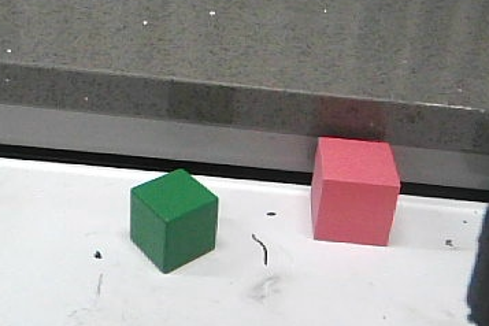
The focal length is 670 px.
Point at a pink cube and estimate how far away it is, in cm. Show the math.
Pixel: (355, 185)
Edges: (350, 241), (360, 141)
Apparent span = sqrt((360 - 350)**2 + (241 - 141)**2) = 100 px
Physical span ~ 8.0 cm
Depth = focal length * physical span / apparent span = 670 * 8.0 / 100 = 53.6 cm
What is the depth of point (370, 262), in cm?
52.0
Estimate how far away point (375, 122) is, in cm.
56.7
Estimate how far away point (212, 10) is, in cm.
69.7
